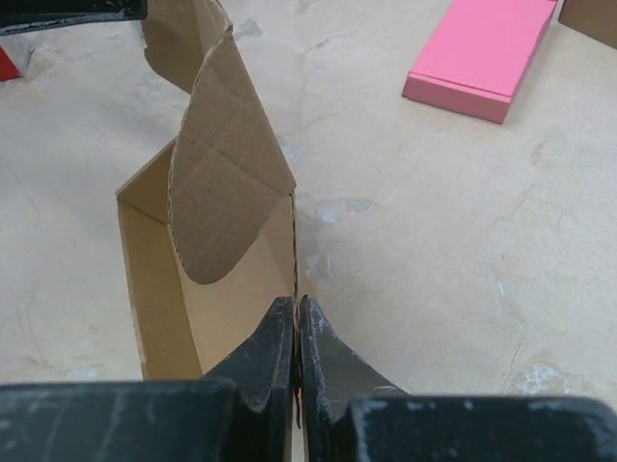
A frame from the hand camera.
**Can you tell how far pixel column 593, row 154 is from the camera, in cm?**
33

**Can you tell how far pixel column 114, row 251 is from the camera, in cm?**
35

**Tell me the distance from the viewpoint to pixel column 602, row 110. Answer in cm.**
35

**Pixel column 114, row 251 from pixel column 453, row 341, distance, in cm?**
26

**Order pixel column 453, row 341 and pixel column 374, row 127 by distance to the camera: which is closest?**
pixel column 453, row 341

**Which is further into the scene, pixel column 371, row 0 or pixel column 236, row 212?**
pixel column 371, row 0

